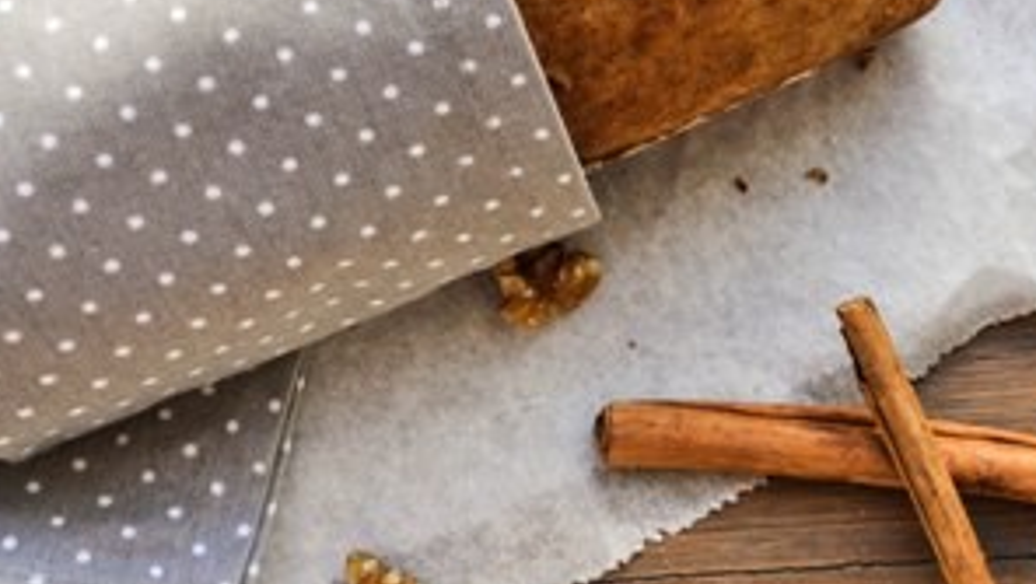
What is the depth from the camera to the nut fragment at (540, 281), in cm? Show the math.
Edge pixels: (496, 309), (600, 261)
Real size parallel to the image plane ≈ 2.4 cm
Size in pixels = sqrt((600 - 496)^2 + (309 - 261)^2) = 115 px
Focal length ≈ 3160 px
Distance from the camera = focal length * real size / size in pixels = 3160 * 2.4 / 115 = 65.9 cm
